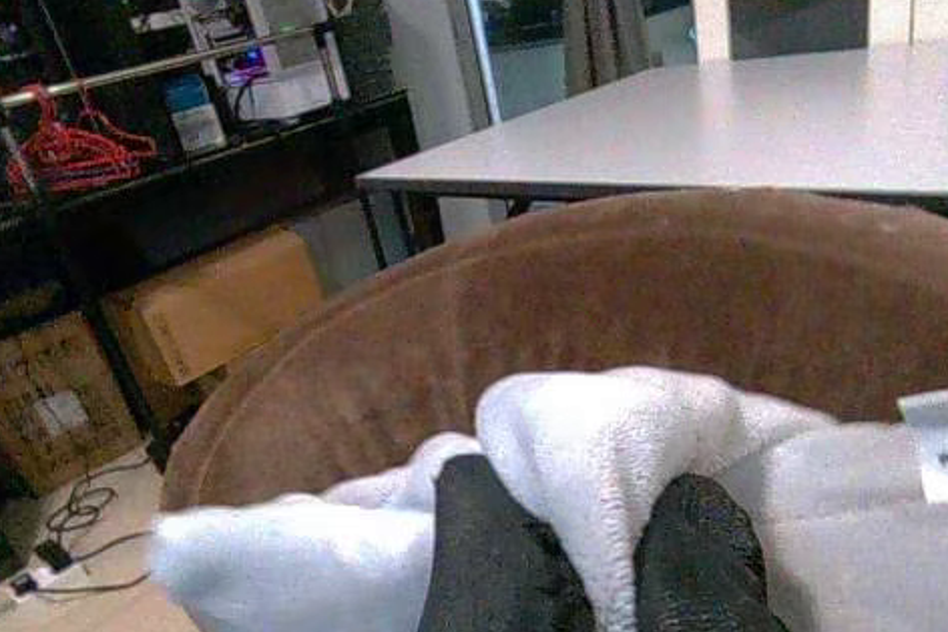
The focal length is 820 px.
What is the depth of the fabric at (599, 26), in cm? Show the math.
Physical span: about 16.3 cm
Edge pixels: (565, 26), (643, 26)
Span in pixels = 643 - 565 = 78 px
Depth = focal length * physical span / span in pixels = 820 * 16.3 / 78 = 171.4 cm
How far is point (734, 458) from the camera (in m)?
0.11
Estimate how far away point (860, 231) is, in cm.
55.1
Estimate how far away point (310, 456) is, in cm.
71.8
